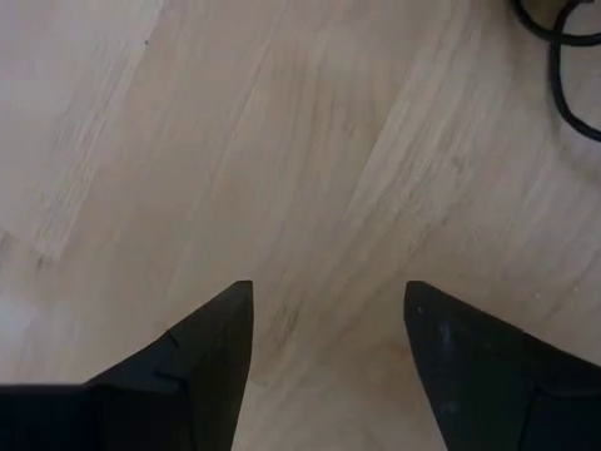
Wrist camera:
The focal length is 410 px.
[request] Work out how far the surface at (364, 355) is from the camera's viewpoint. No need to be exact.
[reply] Approximately 0.11 meters.
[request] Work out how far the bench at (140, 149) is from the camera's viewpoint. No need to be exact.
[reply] Approximately 0.13 meters.
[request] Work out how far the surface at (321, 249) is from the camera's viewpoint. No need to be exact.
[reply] Approximately 0.12 meters.
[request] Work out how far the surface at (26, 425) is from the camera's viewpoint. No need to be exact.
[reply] Approximately 0.04 meters.
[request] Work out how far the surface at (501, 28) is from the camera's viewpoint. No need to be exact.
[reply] Approximately 0.11 meters.
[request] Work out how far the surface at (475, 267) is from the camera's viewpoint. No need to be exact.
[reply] Approximately 0.11 meters.
